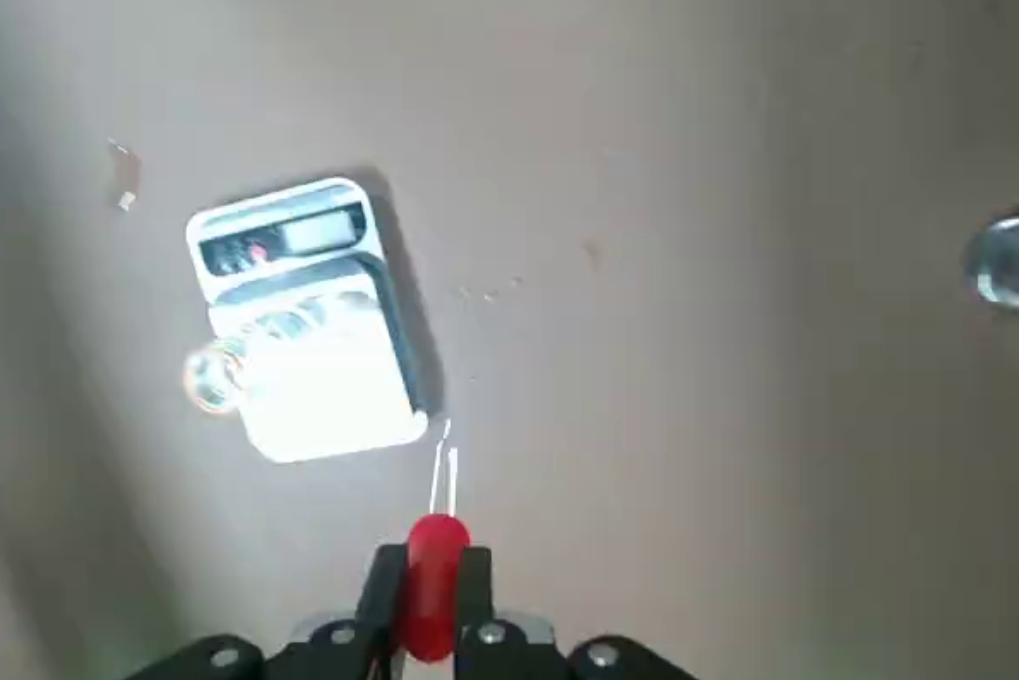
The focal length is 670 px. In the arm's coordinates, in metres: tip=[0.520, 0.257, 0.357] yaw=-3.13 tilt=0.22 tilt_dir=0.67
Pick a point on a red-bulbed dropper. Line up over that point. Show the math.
Red-bulbed dropper: pixel (435, 586)
Spot straight below the gripper: (436, 577)
Offset right in the picture: about 0.004 m
Offset up in the picture: about 0.008 m
Picture right, in the arm's axes = (cos(yaw), sin(yaw)) = (cos(-3.13), sin(-3.13)) = (-1.000, -0.012)
Picture up, in the arm's axes = (-sin(yaw), cos(yaw)) = (0.012, -1.000)
Move = offset right * picture right + offset up * picture up = 0.004 * (-1.000, -0.012) + 0.008 * (0.012, -1.000) = (-0.004, -0.008) m
Target = tip + move = (0.520, 0.257) + (-0.004, -0.008) = (0.516, 0.249) m
Length of the move = sqrt((-0.004)^2 + (-0.008)^2) = 0.009 m
Lined up before the move (within 0.02 m)? 0.009 < 0.02, so yes
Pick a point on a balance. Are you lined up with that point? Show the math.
Balance: pixel (324, 394)
Spot straight below the gripper: (436, 577)
Offset right in the picture: about -0.166 m
Offset up in the picture: about -0.069 m, after correcting for the viewing angle (in raw pixels, the point is above the landing spot)
Picture right, in the arm's axes = (cos(yaw), sin(yaw)) = (cos(-3.13), sin(-3.13)) = (-1.000, -0.012)
Picture up, in the arm's axes = (-sin(yaw), cos(yaw)) = (0.012, -1.000)
Move = offset right * picture right + offset up * picture up = -0.166 * (-1.000, -0.012) + (-0.069) * (0.012, -1.000) = (0.165, 0.071) m
Target = tip + move = (0.520, 0.257) + (0.165, 0.071) = (0.685, 0.328) m
Length of the move = sqrt(0.165^2 + 0.071^2) = 0.180 m
Lined up (within 0.02 m)? 0.180 >= 0.02, so no
